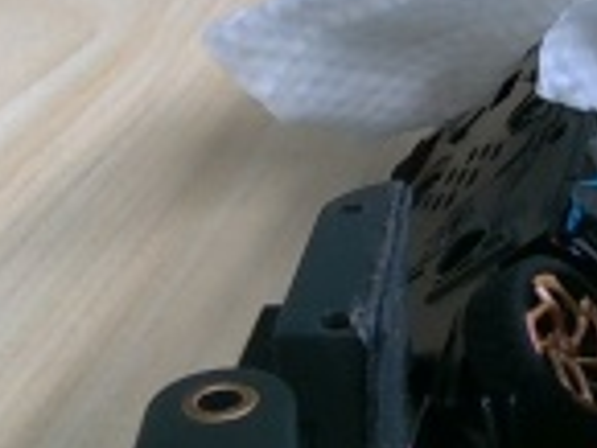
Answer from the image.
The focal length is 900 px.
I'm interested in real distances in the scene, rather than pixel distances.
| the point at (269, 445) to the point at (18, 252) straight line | 4 inches |
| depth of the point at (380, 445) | 3 inches |
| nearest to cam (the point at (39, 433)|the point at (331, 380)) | The point at (331, 380) |
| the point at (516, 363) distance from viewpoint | 3 inches |
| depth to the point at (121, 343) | 6 inches |
